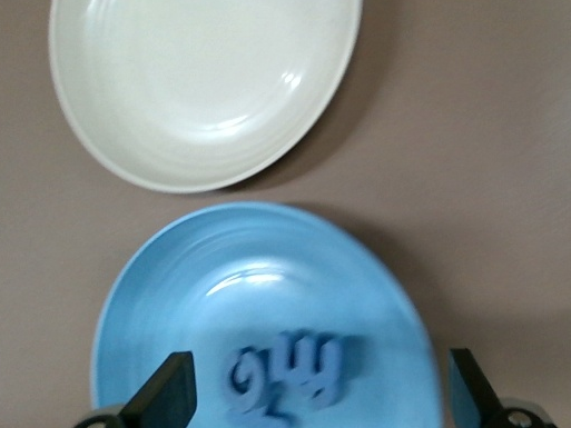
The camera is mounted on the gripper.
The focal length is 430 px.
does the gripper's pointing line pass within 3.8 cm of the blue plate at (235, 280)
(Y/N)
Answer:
N.
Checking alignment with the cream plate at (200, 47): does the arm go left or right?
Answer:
Left.
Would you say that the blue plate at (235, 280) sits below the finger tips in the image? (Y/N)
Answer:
N.
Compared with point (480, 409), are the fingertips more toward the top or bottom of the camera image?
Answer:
Top.
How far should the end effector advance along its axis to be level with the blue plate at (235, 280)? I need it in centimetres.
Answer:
About 8.5 cm.
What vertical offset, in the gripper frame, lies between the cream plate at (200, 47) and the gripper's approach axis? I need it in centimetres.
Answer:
14.0 cm up.
